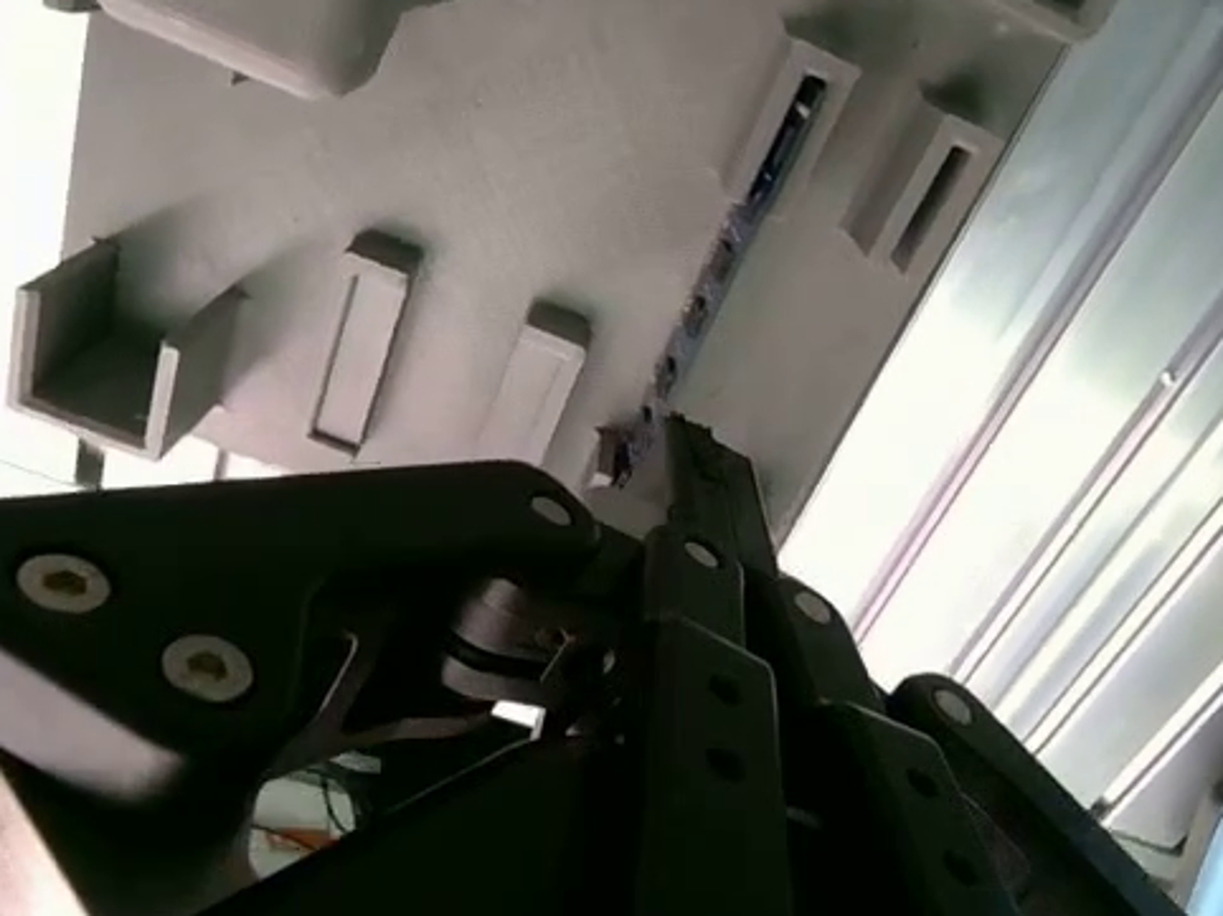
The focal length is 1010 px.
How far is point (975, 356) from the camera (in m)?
0.27
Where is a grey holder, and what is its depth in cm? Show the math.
Location: (125, 386)
Edge pixels: (17, 311), (221, 388)
Size in pixels = √((221 − 17)² + (388 − 311)²) = 218 px
True size ≈ 5.1 cm
Depth = focal length × true size / size in pixels = 1010 × 5.1 / 218 = 23.6 cm
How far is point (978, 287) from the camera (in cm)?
25.8
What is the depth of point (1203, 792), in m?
0.35
